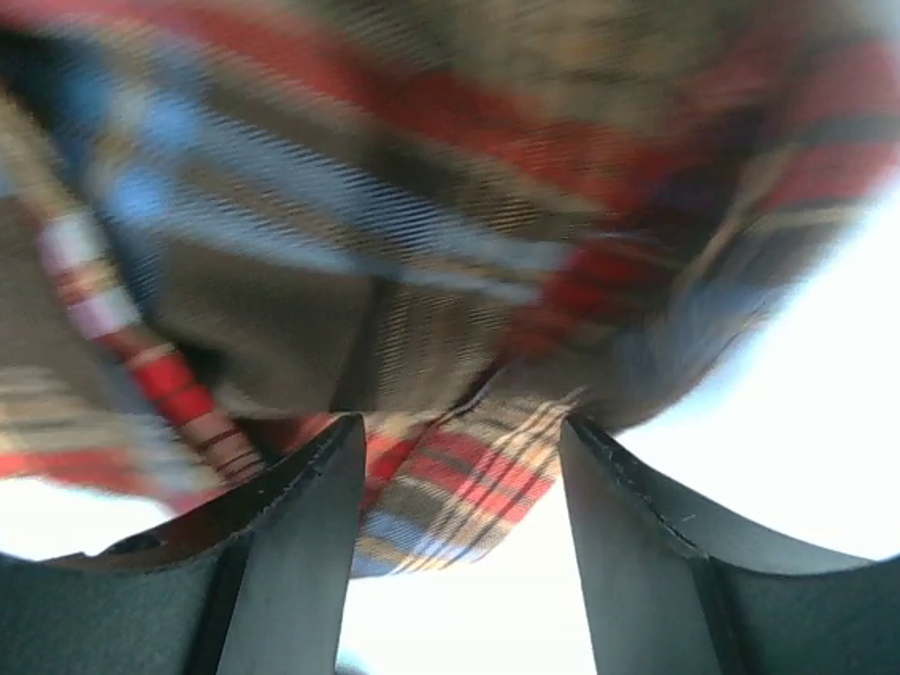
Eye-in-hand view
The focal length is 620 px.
(1) Euclidean distance, fingertips → the plaid hem @ column 461, row 483? [m] Tell me briefly.
Solution: Around 0.026 metres, I'd say.
